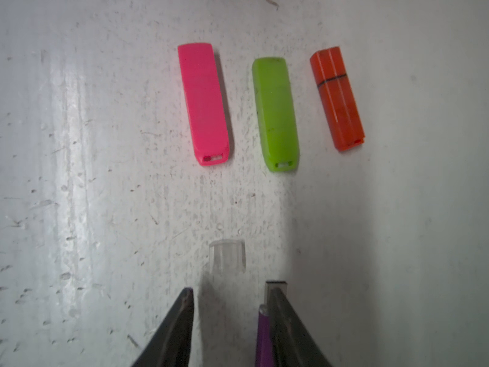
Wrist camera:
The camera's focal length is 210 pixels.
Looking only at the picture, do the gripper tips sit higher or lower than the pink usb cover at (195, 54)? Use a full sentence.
In the picture, the gripper tips appear lower than the pink usb cover at (195, 54).
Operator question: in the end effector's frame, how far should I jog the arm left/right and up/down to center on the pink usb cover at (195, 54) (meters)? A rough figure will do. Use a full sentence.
Aligning the claw with the pink usb cover at (195, 54) in the end effector's frame takes 0.02m to the left and 0.10m up.
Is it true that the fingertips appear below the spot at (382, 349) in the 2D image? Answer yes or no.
No.
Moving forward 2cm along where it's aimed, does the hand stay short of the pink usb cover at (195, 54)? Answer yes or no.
yes
